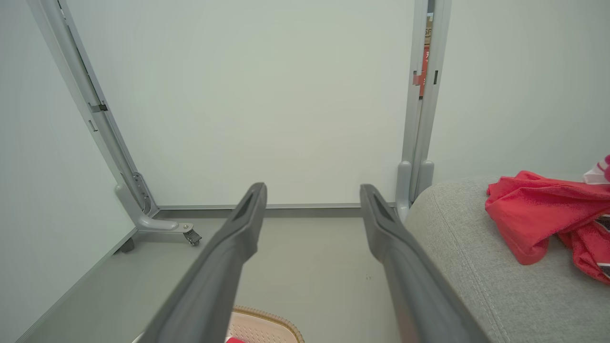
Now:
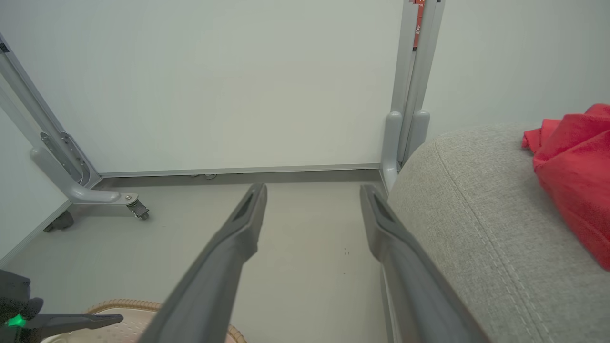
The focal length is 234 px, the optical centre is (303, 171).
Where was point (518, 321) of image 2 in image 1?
[474, 293]
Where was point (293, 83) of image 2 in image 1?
[324, 139]
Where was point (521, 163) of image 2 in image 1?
[484, 204]
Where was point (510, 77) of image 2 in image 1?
[497, 135]
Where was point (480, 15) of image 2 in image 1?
[467, 91]
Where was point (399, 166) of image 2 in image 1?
[410, 204]
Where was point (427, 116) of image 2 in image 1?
[432, 165]
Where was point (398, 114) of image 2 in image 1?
[408, 163]
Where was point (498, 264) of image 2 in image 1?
[465, 264]
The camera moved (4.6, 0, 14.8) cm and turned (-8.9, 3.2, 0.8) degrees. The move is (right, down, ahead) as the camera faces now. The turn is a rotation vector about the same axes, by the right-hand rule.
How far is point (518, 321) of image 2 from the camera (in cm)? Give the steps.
Same point in image 1: (474, 293)
Lens distortion: too large to triangulate
Depth by eye ≈ 13.7 cm
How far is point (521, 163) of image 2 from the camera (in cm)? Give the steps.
Same point in image 1: (484, 204)
Lens distortion: too large to triangulate
Depth by eye ≈ 21.2 cm
